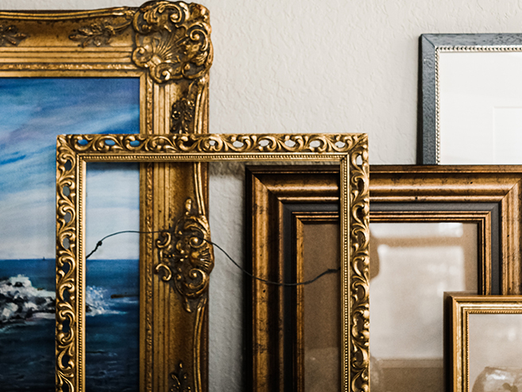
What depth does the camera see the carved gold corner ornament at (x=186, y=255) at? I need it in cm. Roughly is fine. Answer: Depth: 81 cm.
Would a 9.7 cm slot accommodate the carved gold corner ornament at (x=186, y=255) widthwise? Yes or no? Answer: Yes
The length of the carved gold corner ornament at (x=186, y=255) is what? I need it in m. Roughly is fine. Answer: Roughly 0.14 m.
